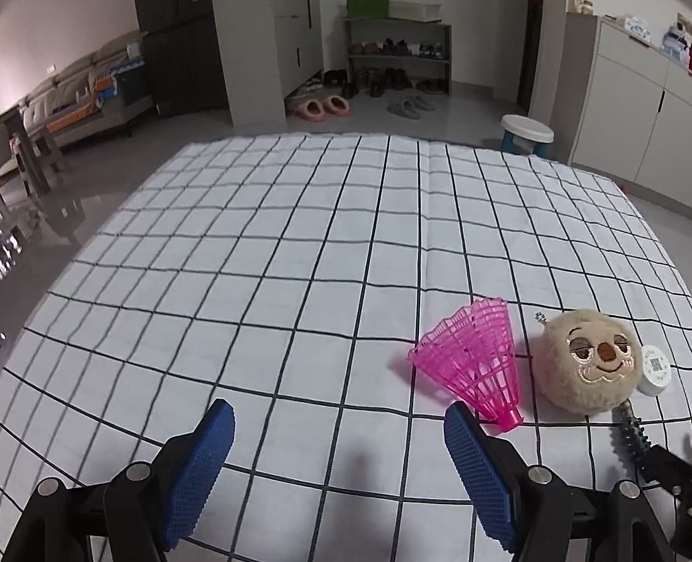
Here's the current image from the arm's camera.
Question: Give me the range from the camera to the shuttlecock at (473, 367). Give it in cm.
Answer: Depth: 16cm.

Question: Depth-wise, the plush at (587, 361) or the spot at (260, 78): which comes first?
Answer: The plush at (587, 361) is nearer the lens.

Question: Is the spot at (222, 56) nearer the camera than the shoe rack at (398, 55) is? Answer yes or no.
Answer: yes

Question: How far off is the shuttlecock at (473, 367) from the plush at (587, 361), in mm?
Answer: About 68mm apart.

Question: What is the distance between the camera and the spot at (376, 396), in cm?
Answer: The depth is 18cm.

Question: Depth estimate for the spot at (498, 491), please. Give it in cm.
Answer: The depth is 6cm.

